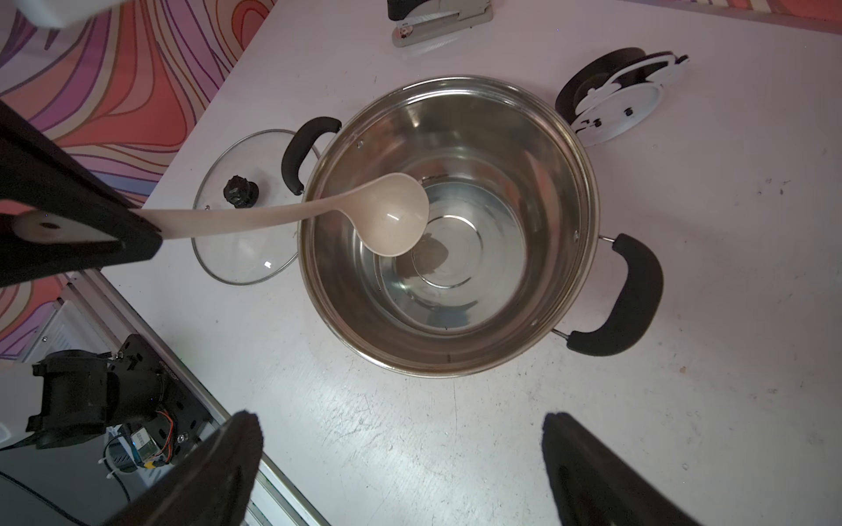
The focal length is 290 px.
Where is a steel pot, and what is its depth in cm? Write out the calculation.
Location: (542, 156)
Edge pixels: (344, 128), (553, 325)
Size in pixels = sqrt((553 - 344)**2 + (325 - 128)**2) = 287 px
True size ~ 27.0 cm
Depth = focal length * true size / size in pixels = 290 * 27.0 / 287 = 27.3 cm
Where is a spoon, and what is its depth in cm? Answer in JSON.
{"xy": [396, 215], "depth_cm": 31.5}
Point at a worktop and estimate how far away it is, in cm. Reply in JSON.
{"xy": [706, 273], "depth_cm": 29.3}
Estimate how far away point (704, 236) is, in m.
0.301
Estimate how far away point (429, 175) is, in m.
0.382
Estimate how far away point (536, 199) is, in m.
0.305
